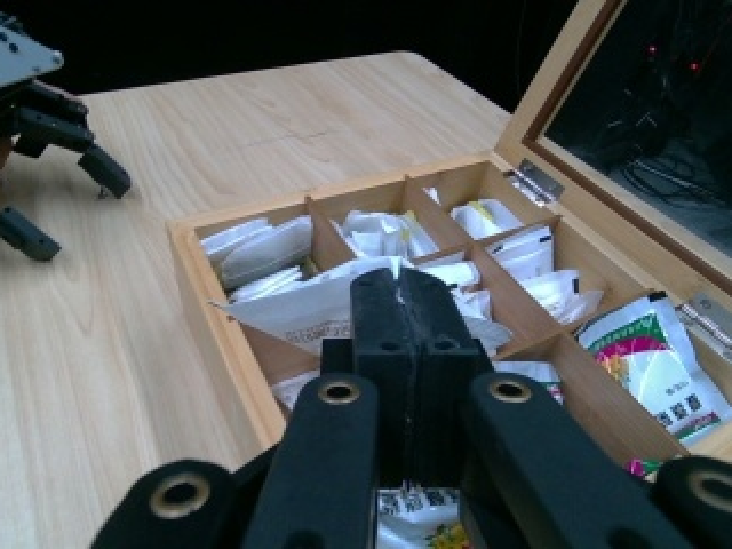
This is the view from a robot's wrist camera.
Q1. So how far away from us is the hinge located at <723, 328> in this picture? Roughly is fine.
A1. 255mm

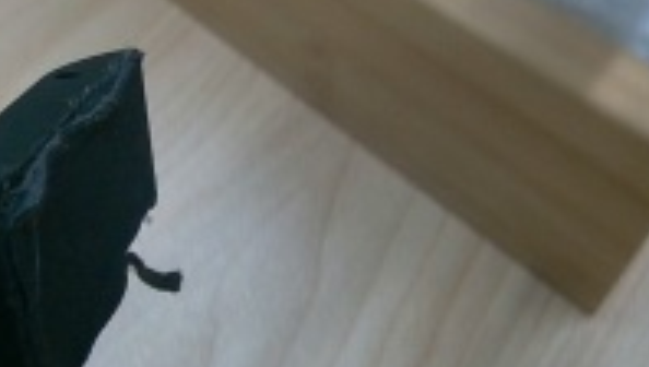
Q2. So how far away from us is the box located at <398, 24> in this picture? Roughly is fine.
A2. 142mm

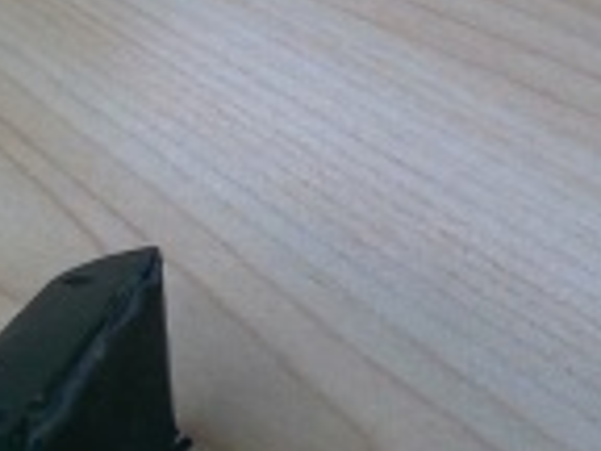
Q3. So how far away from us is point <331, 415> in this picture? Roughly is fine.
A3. 105mm

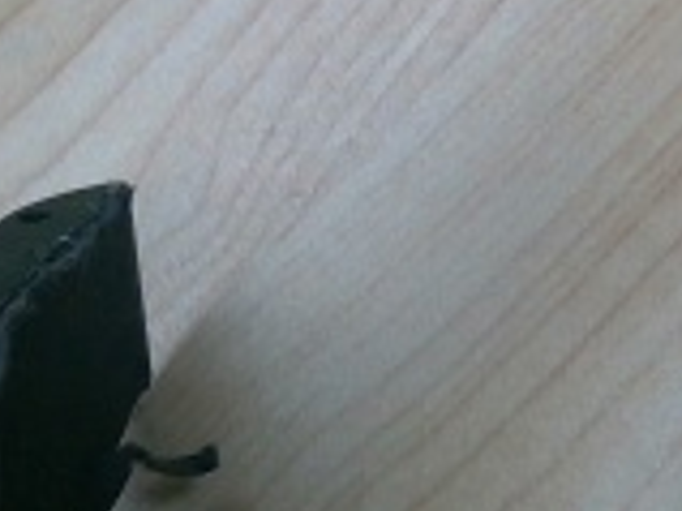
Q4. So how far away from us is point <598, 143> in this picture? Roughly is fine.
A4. 111mm

